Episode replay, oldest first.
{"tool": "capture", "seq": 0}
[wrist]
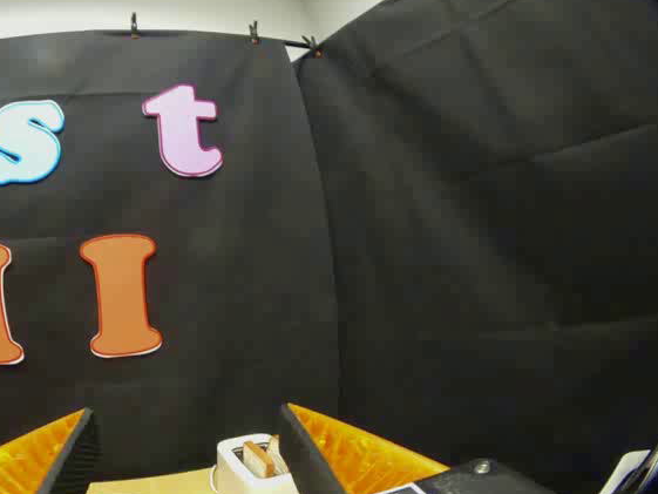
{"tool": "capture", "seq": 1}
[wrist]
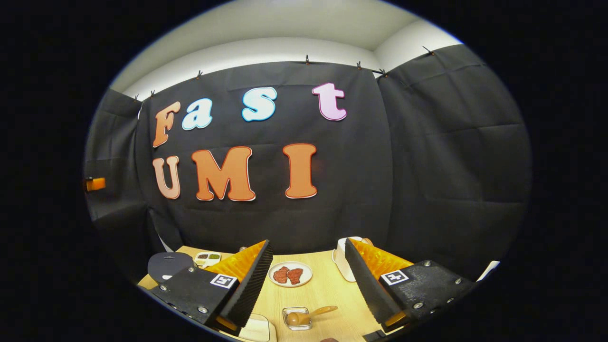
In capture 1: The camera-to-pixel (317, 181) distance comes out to 30 inches.
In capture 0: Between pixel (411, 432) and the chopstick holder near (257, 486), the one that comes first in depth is the chopstick holder near (257, 486).
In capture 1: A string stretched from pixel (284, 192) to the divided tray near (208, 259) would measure 25 inches.
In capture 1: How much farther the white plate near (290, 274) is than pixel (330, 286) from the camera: 4 inches.
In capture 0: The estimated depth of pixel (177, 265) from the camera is 31 inches.
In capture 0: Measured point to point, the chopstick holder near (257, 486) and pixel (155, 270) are 22 inches apart.
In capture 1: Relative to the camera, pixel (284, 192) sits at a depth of 30 inches.
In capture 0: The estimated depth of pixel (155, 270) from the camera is 30 inches.
